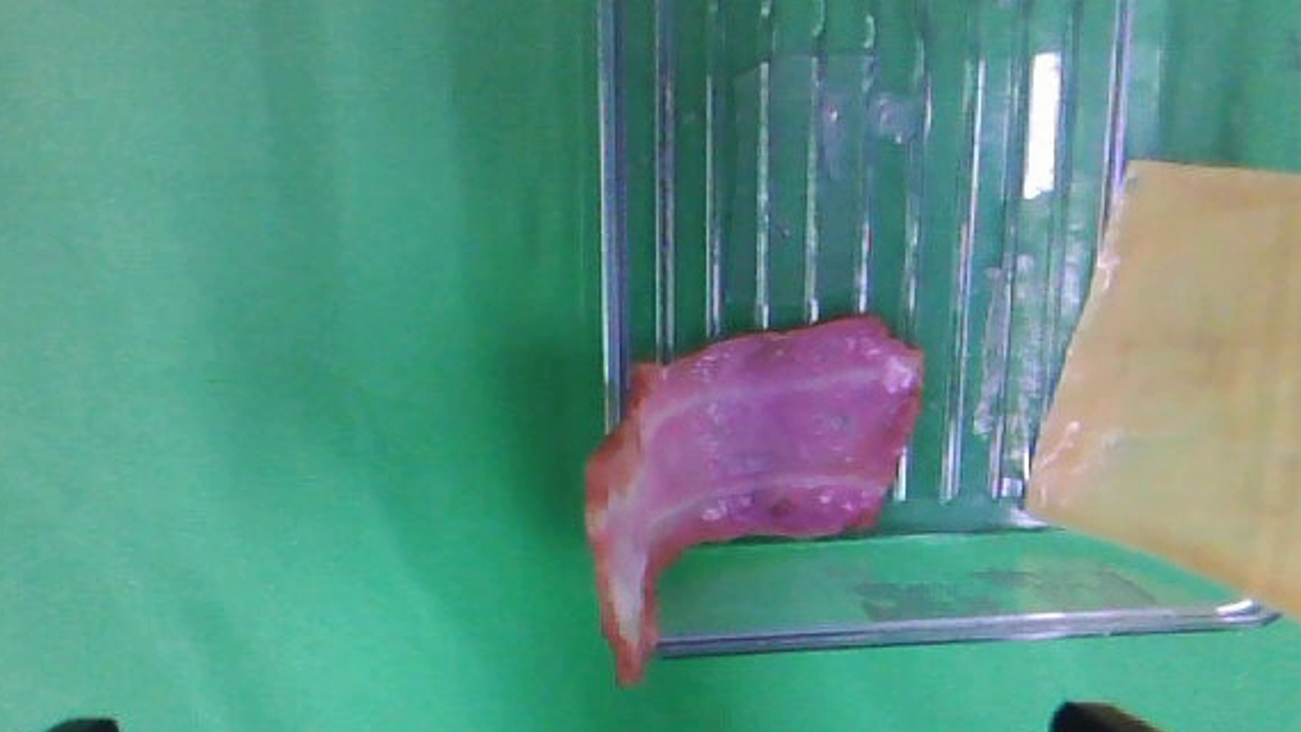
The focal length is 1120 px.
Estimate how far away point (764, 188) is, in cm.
24.3
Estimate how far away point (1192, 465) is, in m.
0.234
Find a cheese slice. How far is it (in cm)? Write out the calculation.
Pixel: (1180, 431)
Opposite edges: (1174, 165), (1174, 561)
Size in pixels = 561 − 165 = 396 px
Actual size ≈ 8.2 cm
Distance from the camera = focal length × actual size / size in pixels = 1120 × 8.2 / 396 = 23.2 cm
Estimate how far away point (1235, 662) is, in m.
0.281
